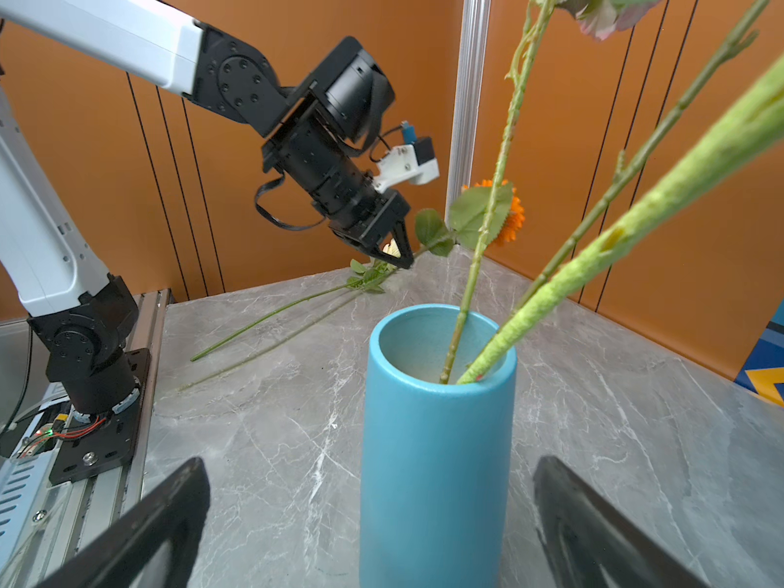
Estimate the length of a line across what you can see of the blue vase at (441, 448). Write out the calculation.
Actual size ≈ 7.2 cm
Opposite edges: (363, 444), (510, 452)
Apparent size = √((510 - 363)² + (452 - 444)²) = 147 px
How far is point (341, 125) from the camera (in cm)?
30.7
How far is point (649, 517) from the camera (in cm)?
30.0
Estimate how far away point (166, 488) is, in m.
0.080
